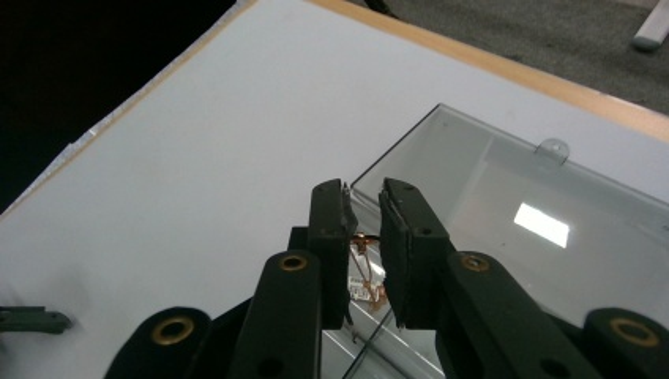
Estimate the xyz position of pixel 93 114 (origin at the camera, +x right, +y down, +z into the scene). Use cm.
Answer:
(-76.1, -23.6, 107.9)

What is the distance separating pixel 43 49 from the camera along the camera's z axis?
35.18 inches

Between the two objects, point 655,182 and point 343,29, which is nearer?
point 655,182

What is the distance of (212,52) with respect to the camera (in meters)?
0.374

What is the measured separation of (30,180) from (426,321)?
134.0 centimetres

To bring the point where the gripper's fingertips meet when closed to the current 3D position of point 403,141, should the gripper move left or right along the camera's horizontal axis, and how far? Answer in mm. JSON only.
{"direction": "right", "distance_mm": 47}

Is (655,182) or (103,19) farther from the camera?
(103,19)

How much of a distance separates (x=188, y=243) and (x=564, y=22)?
142.2 cm

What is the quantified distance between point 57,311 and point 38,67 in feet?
3.189

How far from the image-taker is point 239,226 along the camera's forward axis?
270mm

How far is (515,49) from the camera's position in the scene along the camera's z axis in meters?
1.156

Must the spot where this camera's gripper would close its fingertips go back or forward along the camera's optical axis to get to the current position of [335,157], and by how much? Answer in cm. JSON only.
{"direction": "forward", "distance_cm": 17.3}

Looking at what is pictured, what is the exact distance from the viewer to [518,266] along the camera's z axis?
223mm

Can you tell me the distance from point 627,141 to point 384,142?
177mm

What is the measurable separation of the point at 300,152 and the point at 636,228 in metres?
0.243

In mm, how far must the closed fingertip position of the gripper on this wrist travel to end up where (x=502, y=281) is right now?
54

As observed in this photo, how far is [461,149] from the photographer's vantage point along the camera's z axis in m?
0.268

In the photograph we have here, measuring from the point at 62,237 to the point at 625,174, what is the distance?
1.467 ft

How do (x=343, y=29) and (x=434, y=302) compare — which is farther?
(x=343, y=29)

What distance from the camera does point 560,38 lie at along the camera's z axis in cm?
114.6

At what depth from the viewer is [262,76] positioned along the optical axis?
343 mm

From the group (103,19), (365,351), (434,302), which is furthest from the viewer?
(103,19)

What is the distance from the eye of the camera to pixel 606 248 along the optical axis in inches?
8.61

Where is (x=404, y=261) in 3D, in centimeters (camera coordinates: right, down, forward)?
(1.7, 1.7, 8.1)

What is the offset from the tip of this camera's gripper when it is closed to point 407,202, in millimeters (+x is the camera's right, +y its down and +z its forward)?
(11, -3, -21)

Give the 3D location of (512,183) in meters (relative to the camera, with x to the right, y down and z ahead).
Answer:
(0.130, -0.004, 0.249)

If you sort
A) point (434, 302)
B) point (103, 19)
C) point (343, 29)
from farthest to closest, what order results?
point (103, 19), point (343, 29), point (434, 302)
